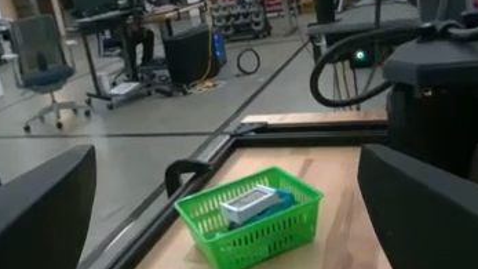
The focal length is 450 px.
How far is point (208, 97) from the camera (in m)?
4.448
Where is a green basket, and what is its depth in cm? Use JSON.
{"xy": [236, 248], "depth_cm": 48.8}
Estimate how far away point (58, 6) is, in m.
5.739
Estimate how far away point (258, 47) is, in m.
5.816
